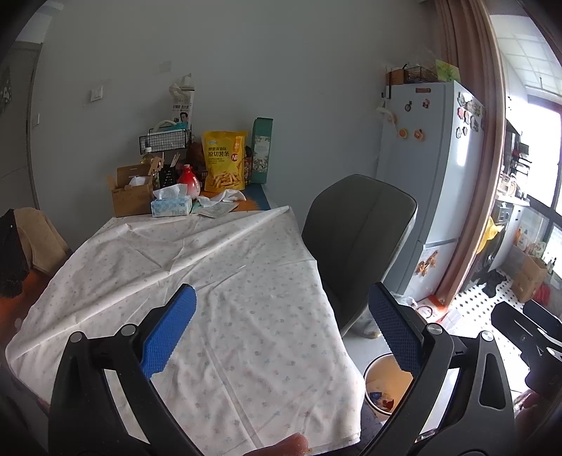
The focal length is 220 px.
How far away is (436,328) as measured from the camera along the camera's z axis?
0.062 meters

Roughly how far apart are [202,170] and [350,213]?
0.730 m

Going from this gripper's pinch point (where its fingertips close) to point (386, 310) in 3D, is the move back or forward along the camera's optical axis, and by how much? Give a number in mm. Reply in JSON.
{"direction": "back", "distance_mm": 45}

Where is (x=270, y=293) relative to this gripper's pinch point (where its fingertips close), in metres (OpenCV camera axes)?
(-0.019, 0.103, 0.284)

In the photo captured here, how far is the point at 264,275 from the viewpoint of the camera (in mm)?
464

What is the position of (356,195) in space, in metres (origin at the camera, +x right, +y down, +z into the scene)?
(0.295, -0.115, 0.805)

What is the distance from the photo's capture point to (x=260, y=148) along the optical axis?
1.068m

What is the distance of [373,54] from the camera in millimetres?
958

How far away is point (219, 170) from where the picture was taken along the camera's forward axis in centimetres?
92.7

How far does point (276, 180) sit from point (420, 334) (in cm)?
121.2

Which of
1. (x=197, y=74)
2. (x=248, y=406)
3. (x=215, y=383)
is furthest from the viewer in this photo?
(x=197, y=74)

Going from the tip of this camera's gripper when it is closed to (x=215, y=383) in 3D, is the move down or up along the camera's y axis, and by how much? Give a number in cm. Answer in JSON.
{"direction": "down", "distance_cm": 18.6}

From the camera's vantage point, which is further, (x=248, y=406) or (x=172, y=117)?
(x=172, y=117)

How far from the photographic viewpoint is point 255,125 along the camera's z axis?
1.012 meters

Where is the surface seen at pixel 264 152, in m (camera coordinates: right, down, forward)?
(-0.085, -0.374, 1.081)

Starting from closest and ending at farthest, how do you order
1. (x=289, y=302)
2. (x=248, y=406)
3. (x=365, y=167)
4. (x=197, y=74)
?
(x=248, y=406) < (x=289, y=302) < (x=197, y=74) < (x=365, y=167)

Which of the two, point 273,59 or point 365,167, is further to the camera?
point 365,167

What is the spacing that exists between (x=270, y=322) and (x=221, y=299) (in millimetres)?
107

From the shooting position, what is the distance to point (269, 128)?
1030mm

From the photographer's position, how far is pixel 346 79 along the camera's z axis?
1.029 meters

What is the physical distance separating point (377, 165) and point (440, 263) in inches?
30.51

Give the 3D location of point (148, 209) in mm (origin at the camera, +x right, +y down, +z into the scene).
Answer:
(-487, -54, 689)

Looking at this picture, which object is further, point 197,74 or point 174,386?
point 197,74

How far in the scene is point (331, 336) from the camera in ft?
1.062

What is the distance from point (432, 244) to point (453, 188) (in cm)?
32.8

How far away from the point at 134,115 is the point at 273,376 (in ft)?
4.359

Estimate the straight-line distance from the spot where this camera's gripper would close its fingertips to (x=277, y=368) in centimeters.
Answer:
22.1
